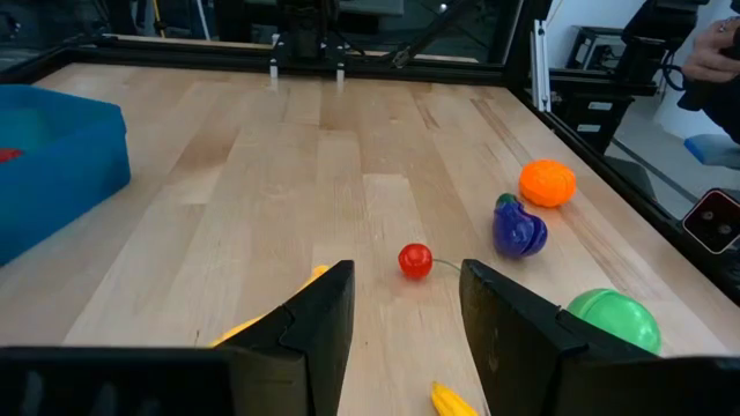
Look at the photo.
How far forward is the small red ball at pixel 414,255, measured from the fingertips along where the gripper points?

around 14.3 cm

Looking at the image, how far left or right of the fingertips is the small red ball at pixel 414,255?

right: 1.8 cm

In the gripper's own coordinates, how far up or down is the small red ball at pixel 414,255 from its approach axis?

down: 6.5 cm

